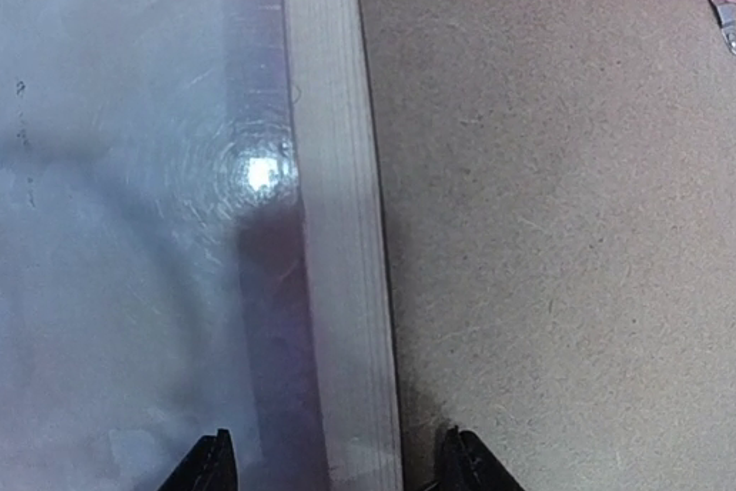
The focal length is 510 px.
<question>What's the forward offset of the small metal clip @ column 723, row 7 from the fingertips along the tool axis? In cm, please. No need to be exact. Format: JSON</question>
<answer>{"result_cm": 6}</answer>
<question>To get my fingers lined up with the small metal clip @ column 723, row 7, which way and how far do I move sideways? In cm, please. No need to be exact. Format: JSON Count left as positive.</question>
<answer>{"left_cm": -12}</answer>
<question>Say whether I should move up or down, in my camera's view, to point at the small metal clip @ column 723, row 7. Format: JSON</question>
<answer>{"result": "up"}</answer>
